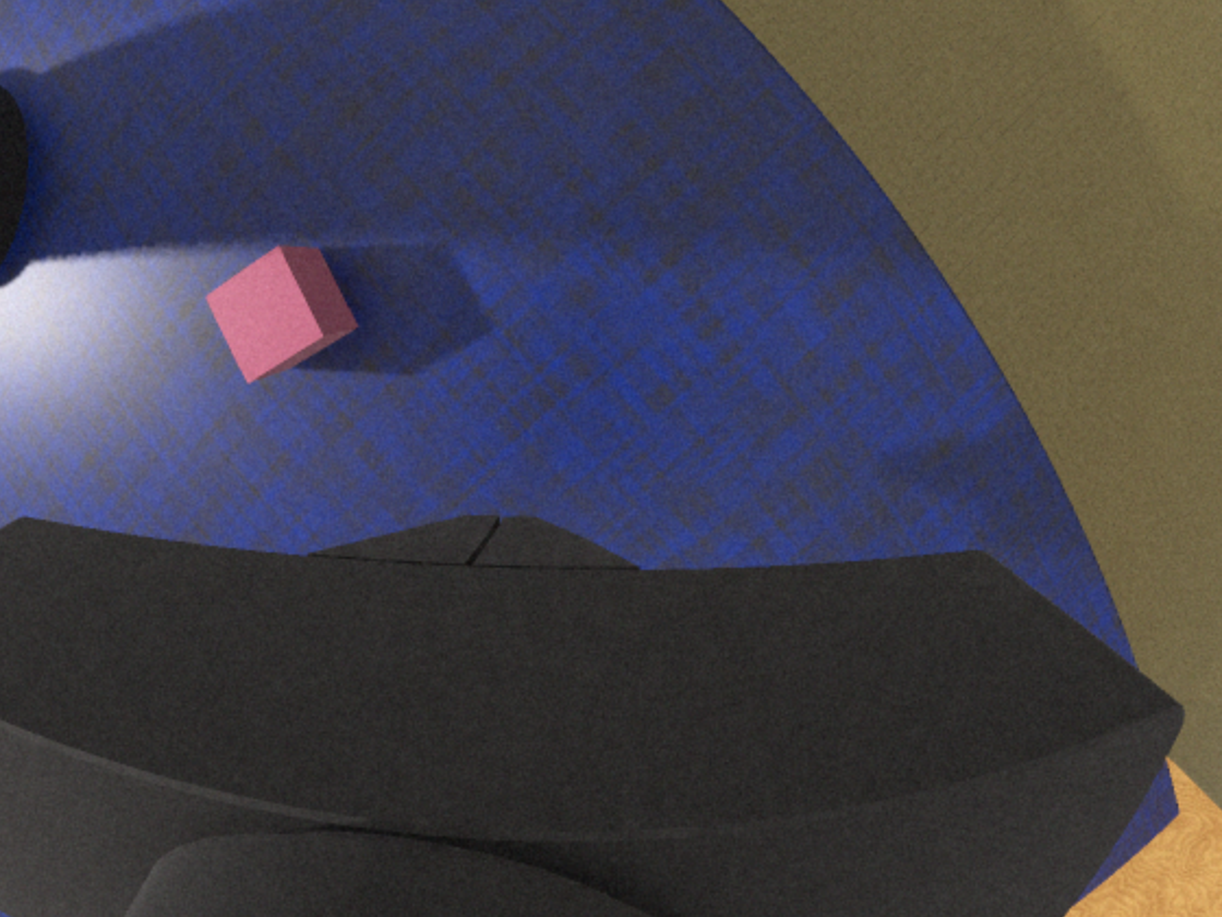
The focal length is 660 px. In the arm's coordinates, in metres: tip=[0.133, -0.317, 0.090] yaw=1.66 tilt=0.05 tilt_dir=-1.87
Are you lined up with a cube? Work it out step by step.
Cube: at (280, 311)
Going straight down, the gripper lands at: (531, 442)
Error right in the image ≈ -0.066 m
Error up in the image ≈ 0.040 m
Image right, in the arm's axes = (cos(yaw), sin(yaw)) = (cos(1.66), sin(1.66)) = (-0.089, 0.996)
Image up, in the arm's axes = (-sin(yaw), cos(yaw)) = (-0.996, -0.089)
Move = error right × image right + error up × image up = -0.066 × (-0.089, 0.996) + 0.040 × (-0.996, -0.089) = (-0.034, -0.069) m
Target = tip + move = (0.133, -0.317) + (-0.034, -0.069) = (0.099, -0.386) m
Distance to move = √((-0.034)² + (-0.069)²) = 0.077 m
Lined up (within 0.02 m)? 0.077 ≥ 0.02, so no
